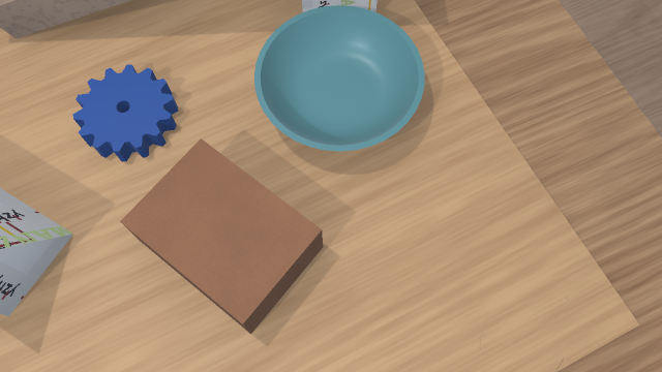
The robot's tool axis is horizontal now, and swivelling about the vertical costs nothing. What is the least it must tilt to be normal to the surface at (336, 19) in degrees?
Approx. 31°
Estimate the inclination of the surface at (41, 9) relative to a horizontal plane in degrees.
Approx. 90°
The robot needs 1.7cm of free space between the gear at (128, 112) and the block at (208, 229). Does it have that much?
Yes
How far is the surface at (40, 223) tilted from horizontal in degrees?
Approx. 61°
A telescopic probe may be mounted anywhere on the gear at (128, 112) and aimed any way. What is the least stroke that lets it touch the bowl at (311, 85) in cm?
Approx. 4.3cm
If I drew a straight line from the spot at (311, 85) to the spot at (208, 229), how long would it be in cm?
Approx. 9.8cm
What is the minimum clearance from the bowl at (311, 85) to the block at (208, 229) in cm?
Approx. 2.7cm
